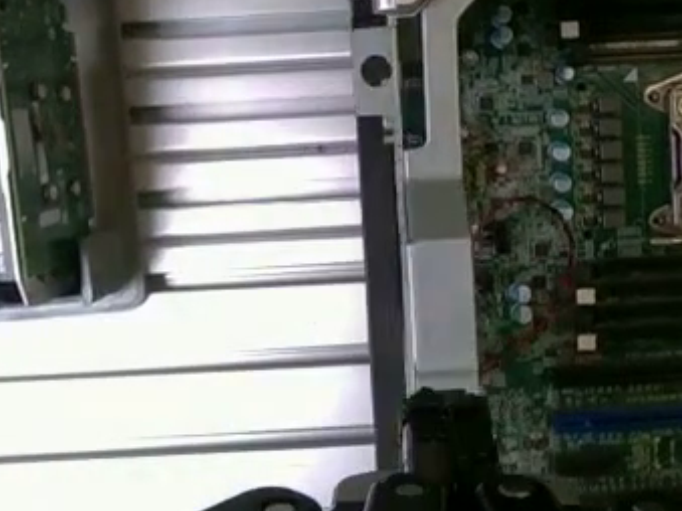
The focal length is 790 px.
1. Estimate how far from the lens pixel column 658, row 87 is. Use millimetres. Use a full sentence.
Measured from the camera, pixel column 658, row 87 is 345 millimetres away.
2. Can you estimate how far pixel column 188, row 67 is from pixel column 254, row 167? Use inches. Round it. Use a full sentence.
The real-world distance between pixel column 254, row 167 and pixel column 188, row 67 is approximately 2 inches.
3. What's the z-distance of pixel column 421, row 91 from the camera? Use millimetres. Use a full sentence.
Seen from the camera, pixel column 421, row 91 lies at a depth of 220 millimetres.
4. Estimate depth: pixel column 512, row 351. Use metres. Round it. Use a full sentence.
In camera coordinates, pixel column 512, row 351 has a depth of 0.36 metres.
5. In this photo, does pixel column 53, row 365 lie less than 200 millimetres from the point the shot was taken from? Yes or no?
no
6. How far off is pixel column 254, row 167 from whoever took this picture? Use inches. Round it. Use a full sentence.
The distance between the lens and pixel column 254, row 167 is 15 inches.
